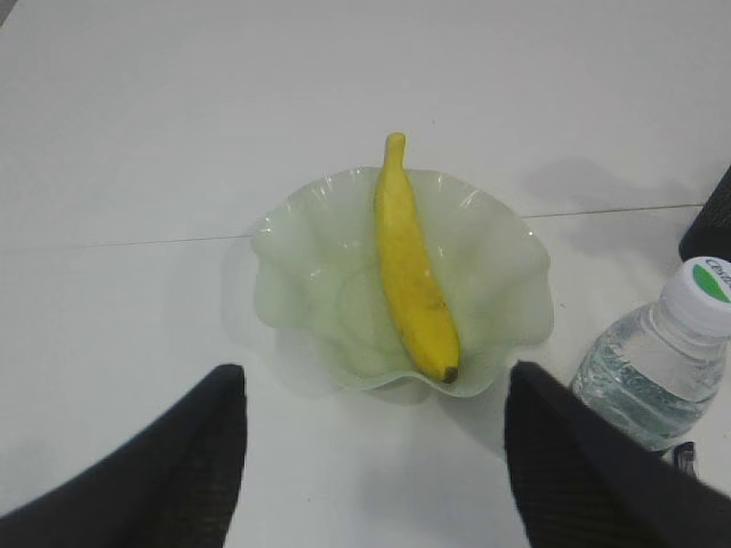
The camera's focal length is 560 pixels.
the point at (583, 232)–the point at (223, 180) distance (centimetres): 34.2
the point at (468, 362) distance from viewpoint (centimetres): 38.7
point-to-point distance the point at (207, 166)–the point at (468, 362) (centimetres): 32.2
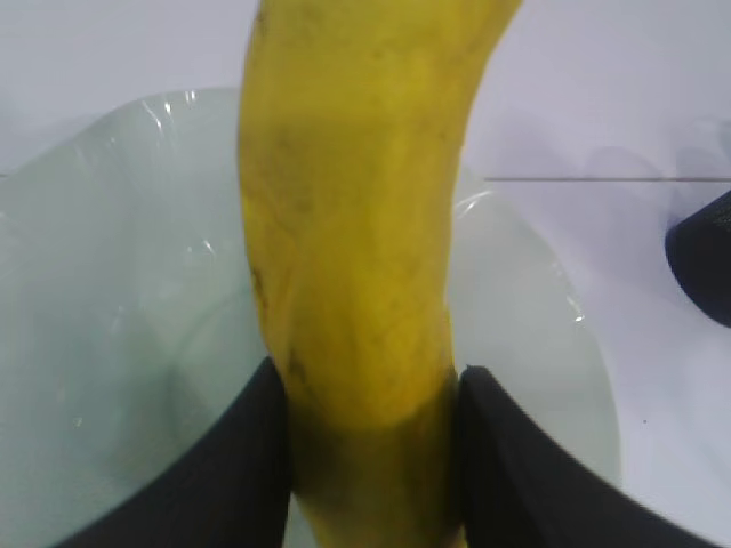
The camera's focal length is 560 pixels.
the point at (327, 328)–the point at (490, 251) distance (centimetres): 16.7
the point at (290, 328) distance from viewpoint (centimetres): 9.0
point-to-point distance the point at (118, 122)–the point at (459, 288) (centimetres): 15.0
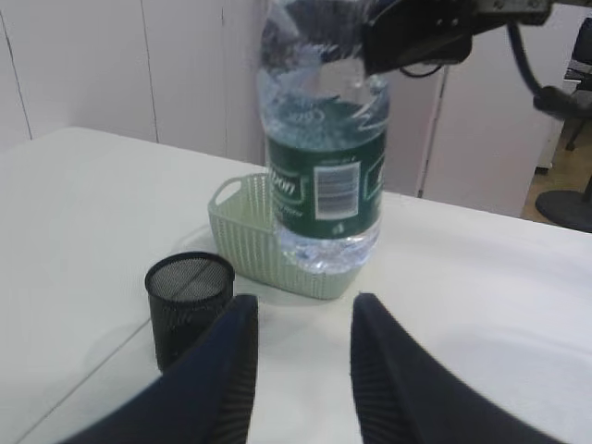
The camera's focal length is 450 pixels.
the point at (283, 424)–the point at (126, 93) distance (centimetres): 103.7
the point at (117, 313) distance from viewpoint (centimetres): 53.1
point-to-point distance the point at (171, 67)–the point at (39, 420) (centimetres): 112.7
